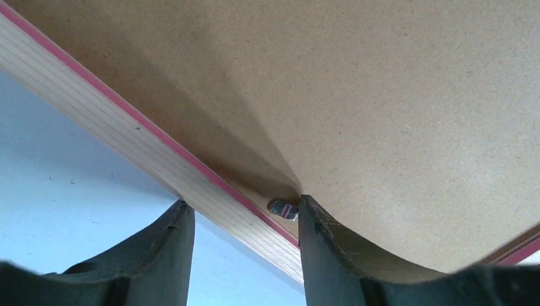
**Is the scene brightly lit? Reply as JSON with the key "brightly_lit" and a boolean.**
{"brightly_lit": true}

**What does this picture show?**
Two black gripper fingers are positioned around a small dark object on a tan surface, beside a pale ridged strip with a pink edge and a light blue area.

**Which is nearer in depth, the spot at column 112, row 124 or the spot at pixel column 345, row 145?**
The spot at column 112, row 124

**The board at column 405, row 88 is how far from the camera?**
14.0 cm

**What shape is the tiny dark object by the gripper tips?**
A small rounded oblong

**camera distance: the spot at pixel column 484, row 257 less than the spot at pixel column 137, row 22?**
No

